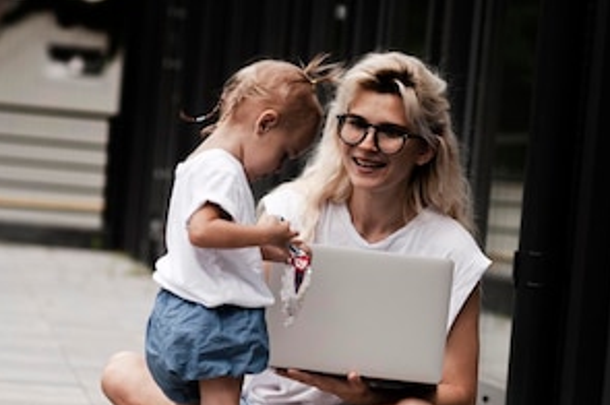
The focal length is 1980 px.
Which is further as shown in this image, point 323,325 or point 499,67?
point 499,67

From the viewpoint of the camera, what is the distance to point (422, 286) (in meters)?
4.61

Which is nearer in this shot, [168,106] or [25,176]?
[168,106]

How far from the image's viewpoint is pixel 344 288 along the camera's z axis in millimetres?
4624

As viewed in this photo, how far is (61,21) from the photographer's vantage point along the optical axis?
36.8 meters

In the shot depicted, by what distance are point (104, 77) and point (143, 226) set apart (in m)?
21.5

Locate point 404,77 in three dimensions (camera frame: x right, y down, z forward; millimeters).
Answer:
(235, -296, 4702)

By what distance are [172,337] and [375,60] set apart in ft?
2.82

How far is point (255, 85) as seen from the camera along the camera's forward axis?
14.2 feet

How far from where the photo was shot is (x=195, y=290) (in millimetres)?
4304

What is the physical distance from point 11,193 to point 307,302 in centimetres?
3054

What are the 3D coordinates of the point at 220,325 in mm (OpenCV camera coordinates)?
(-185, 268, 4322)

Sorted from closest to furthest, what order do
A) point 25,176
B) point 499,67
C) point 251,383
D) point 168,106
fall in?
point 251,383 < point 499,67 < point 168,106 < point 25,176

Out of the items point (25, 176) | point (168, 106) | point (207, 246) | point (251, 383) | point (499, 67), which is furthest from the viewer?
point (25, 176)

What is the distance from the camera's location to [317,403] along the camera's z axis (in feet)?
16.0

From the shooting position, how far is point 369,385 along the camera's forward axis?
4679 mm

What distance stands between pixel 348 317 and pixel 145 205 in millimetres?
13037

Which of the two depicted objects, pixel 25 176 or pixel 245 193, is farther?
pixel 25 176

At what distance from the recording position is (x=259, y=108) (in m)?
4.31

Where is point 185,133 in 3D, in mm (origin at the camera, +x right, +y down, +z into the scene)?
(-950, -548, 15789)

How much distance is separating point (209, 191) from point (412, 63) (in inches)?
30.2

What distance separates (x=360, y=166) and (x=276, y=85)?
1.54ft

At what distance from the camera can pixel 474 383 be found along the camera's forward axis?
481cm
